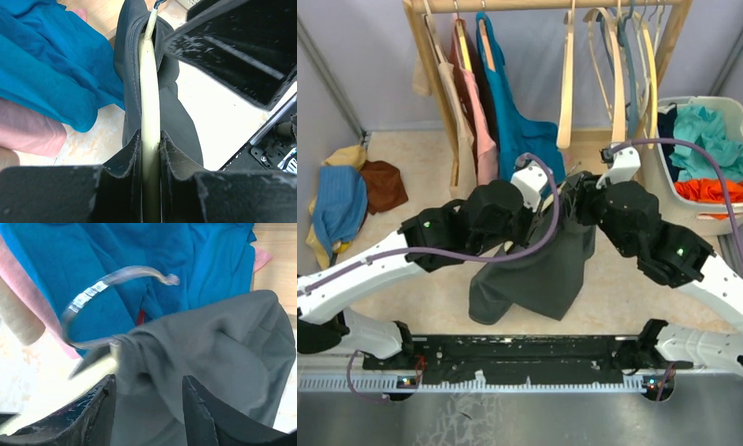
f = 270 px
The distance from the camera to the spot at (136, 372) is 170 millimetres.
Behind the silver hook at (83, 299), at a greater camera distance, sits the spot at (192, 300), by 211 millimetres.
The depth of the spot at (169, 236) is 493 millimetres.
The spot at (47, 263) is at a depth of 224 millimetres.
